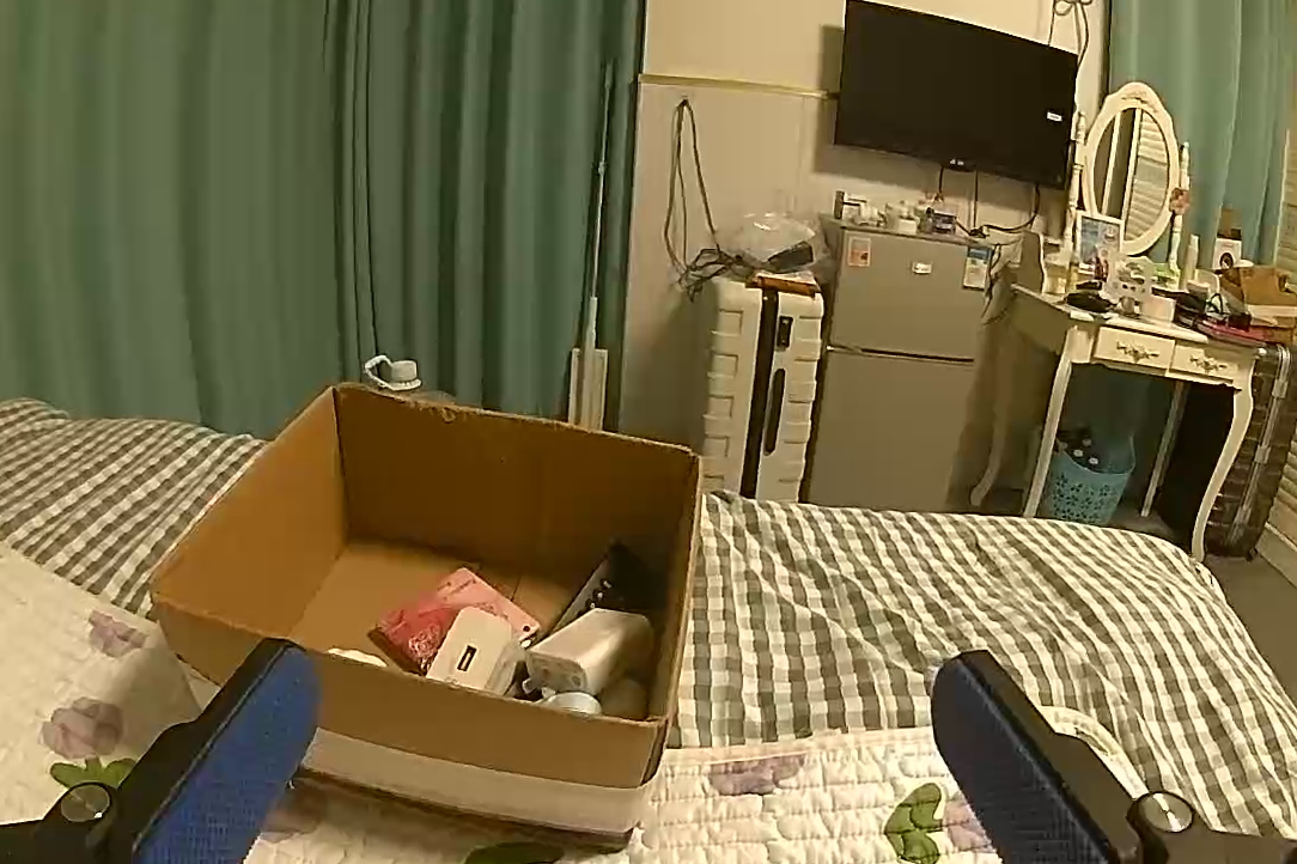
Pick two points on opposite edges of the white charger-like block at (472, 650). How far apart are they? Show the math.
Real size ≈ 3.7 cm
Opposite edges: (444, 639), (518, 670)
Apparent size = √((518 − 444)² + (670 − 639)²) = 80 px
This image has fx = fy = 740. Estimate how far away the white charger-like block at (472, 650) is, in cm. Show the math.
Distance = focal length × real size / apparent size = 740 × 3.7 / 80 = 34.2 cm
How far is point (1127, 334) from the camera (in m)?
1.553
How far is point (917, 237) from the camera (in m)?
1.636
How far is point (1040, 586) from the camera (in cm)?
44.9
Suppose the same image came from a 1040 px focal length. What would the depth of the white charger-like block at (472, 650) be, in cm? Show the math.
Distance = focal length × real size / apparent size = 1040 × 3.7 / 80 = 48.1 cm
